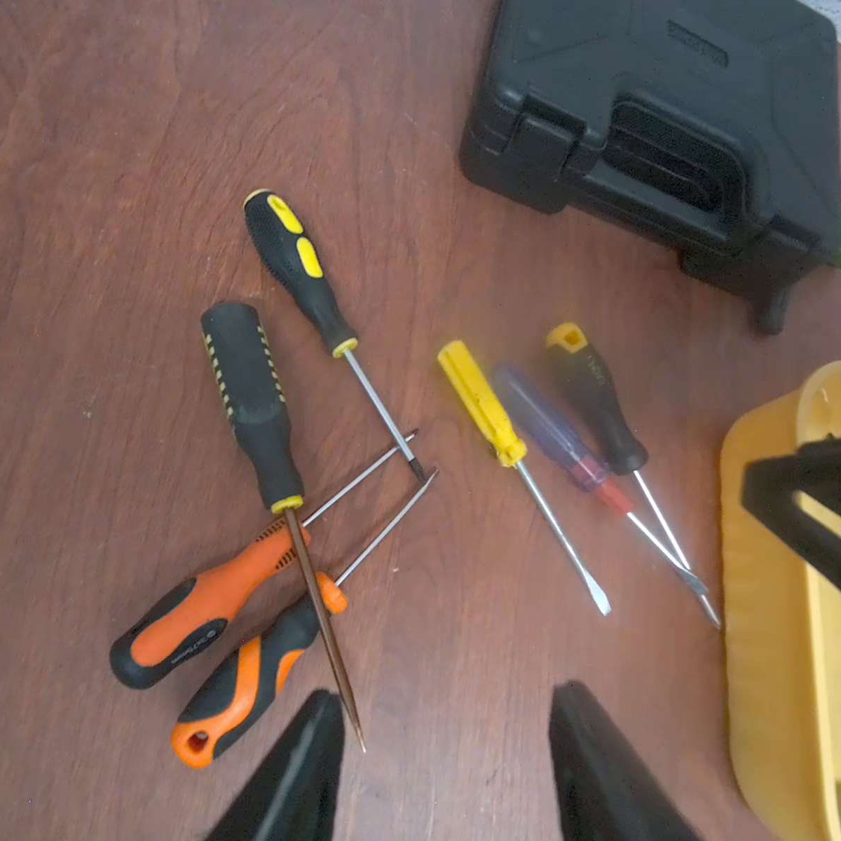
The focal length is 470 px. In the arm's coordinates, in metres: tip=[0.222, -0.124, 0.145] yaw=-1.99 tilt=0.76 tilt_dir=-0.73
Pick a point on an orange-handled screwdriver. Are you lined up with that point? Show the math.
Orange-handled screwdriver: at (189, 617)
Going straight down, the gripper lands at: (371, 619)
Error right in the picture ≈ -0.073 m
Error up in the picture ≈ 0.005 m
Picture right, in the arm's axes = (cos(yaw), sin(yaw)) = (cos(-1.99), sin(-1.99)) = (-0.407, -0.913)
Picture up, in the arm's axes = (-sin(yaw), cos(yaw)) = (0.913, -0.407)
Move = error right · picture right + error up · picture up = -0.073 · (-0.407, -0.913) + 0.005 · (0.913, -0.407) = (0.034, 0.065) m
Goal = tip + move = (0.222, -0.124) + (0.034, 0.065) = (0.256, -0.059) m
Distance to move = √(0.034² + 0.065²) = 0.073 m
Lined up (within 0.02 m)? 0.073 ≥ 0.02, so no
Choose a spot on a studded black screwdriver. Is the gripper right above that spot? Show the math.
Studded black screwdriver: at (235, 337)
Going straight down, the gripper lands at: (371, 619)
Error right in the picture ≈ -0.068 m
Error up in the picture ≈ 0.115 m
Picture right, in the arm's axes = (cos(yaw), sin(yaw)) = (cos(-1.99), sin(-1.99)) = (-0.407, -0.913)
Picture up, in the arm's axes = (-sin(yaw), cos(yaw)) = (0.913, -0.407)
Move = error right · picture right + error up · picture up = -0.068 · (-0.407, -0.913) + 0.115 · (0.913, -0.407) = (0.133, 0.015) m
Goal = tip + move = (0.222, -0.124) + (0.133, 0.015) = (0.355, -0.109) m
Distance to move = √(0.133² + 0.015²) = 0.134 m
Lined up (within 0.02 m)? 0.134 ≥ 0.02, so no
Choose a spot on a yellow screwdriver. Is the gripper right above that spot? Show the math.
Yellow screwdriver: at (465, 375)
Going straight down, the gripper lands at: (371, 619)
Error right in the picture ≈ 0.042 m
Error up in the picture ≈ 0.113 m
Picture right, in the arm's axes = (cos(yaw), sin(yaw)) = (cos(-1.99), sin(-1.99)) = (-0.407, -0.913)
Picture up, in the arm's axes = (-sin(yaw), cos(yaw)) = (0.913, -0.407)
Move = error right · picture right + error up · picture up = 0.042 · (-0.407, -0.913) + 0.113 · (0.913, -0.407) = (0.086, -0.084) m
Goal = tip + move = (0.222, -0.124) + (0.086, -0.084) = (0.308, -0.208) m
Distance to move = √(0.086² + (-0.084)²) = 0.120 m
Lined up (within 0.02 m)? 0.120 ≥ 0.02, so no
